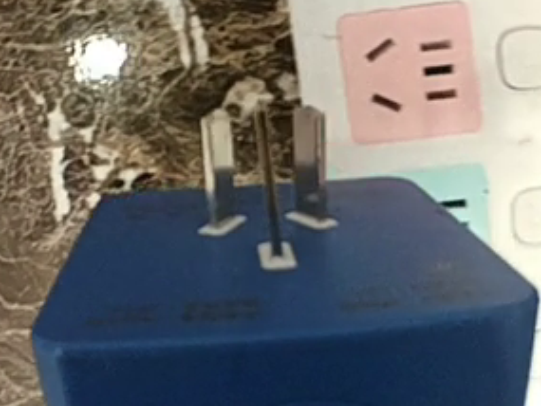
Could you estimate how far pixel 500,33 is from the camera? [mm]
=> Depth: 153 mm.
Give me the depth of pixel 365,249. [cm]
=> Close to 8.5 cm.
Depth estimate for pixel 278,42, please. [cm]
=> Somewhere near 19.4 cm.
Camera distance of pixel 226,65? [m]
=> It's about 0.198 m away.
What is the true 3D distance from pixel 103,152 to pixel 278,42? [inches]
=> My estimate is 2.7 in.
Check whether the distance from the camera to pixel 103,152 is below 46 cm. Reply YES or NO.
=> YES
